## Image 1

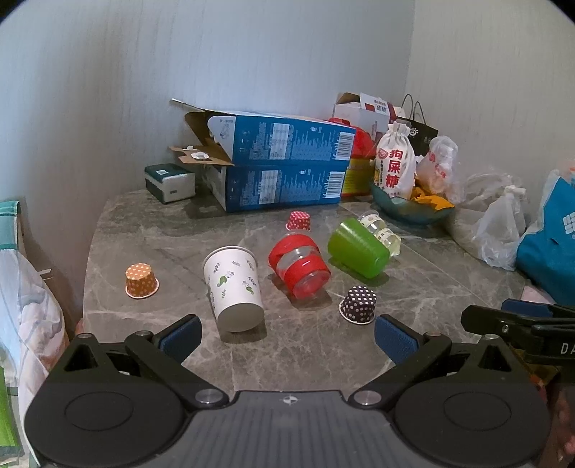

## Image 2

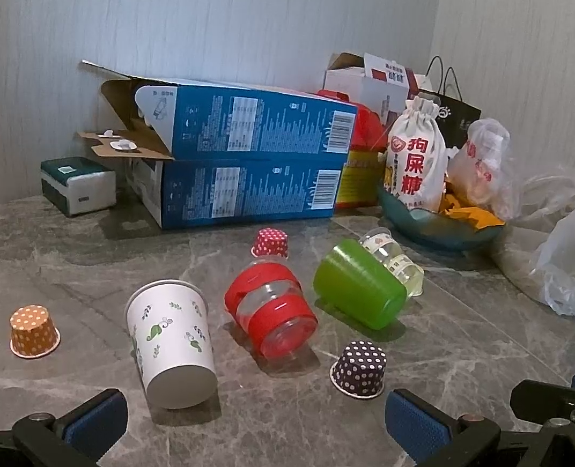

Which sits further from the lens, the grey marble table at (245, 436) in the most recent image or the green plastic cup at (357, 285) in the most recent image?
The green plastic cup is further.
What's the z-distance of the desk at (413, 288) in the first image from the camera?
Its depth is about 40.2 centimeters.
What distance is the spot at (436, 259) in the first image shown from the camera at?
It's about 49.7 centimeters away.
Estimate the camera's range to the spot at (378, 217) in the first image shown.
Maybe 45.7 centimeters.
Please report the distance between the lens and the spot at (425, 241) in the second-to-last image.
Somewhere near 56.2 centimeters.
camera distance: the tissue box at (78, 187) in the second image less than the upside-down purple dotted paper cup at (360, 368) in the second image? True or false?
False
